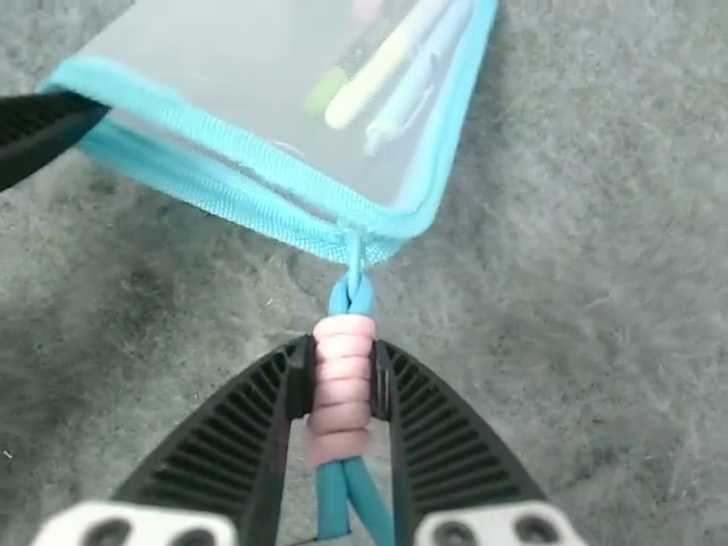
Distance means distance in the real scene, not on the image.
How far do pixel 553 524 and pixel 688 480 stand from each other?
25.7 cm

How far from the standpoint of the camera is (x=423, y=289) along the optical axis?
27.1 cm

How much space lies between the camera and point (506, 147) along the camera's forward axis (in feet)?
0.941

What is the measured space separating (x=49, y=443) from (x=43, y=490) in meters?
0.022

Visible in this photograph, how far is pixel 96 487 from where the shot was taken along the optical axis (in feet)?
0.802

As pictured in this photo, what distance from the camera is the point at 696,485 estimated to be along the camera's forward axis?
0.275 m

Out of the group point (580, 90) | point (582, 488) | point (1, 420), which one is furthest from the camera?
point (580, 90)

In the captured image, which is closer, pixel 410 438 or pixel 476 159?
pixel 410 438

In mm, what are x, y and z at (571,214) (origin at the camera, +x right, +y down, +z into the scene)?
(109, -33, 286)

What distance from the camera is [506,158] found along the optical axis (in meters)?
0.286

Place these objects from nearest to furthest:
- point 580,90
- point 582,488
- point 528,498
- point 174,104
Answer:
point 528,498 < point 174,104 < point 582,488 < point 580,90

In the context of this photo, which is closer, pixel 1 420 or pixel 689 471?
pixel 1 420

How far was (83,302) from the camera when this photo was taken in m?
0.253

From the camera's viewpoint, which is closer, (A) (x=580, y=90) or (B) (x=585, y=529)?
(B) (x=585, y=529)

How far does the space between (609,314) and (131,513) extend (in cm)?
26.4

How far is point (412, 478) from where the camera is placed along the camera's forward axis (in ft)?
0.289

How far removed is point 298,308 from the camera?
0.263m

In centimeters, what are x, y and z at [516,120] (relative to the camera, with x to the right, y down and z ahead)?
(8.0, -8.7, 29.0)

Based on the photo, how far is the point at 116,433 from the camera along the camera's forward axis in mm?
248

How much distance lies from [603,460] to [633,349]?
0.061 meters

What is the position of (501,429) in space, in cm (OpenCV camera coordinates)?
(6.5, 8.1, 26.7)

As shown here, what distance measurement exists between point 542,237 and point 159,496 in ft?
0.803

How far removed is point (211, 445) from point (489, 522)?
0.162 ft
